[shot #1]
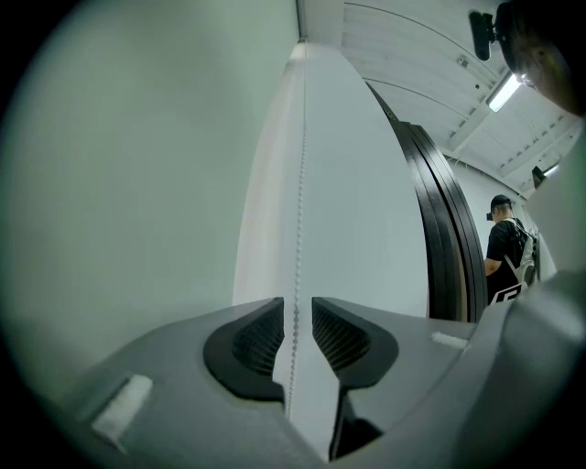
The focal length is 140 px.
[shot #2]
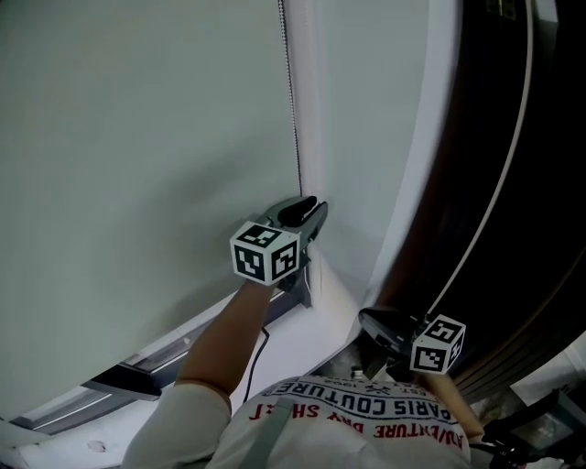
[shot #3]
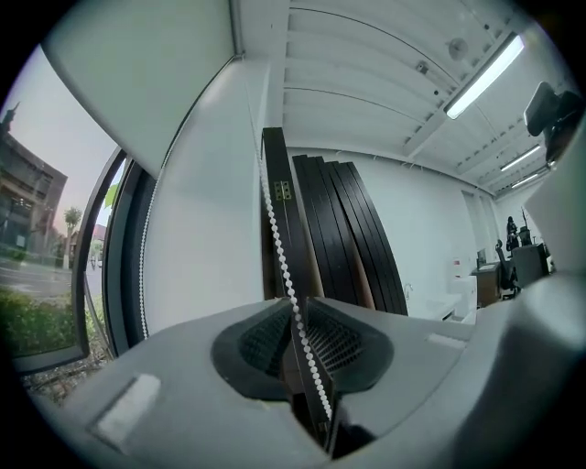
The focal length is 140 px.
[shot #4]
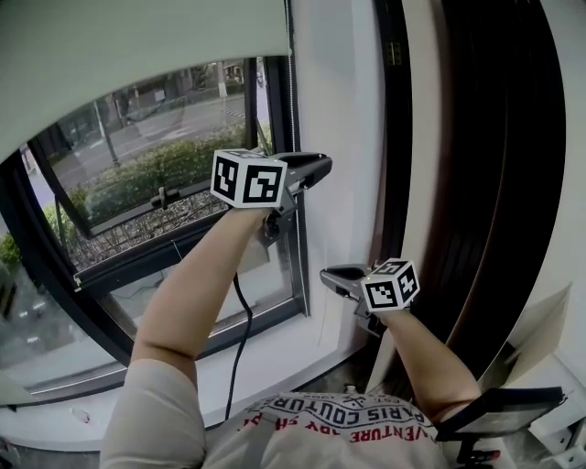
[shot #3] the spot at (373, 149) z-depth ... 1630 millimetres
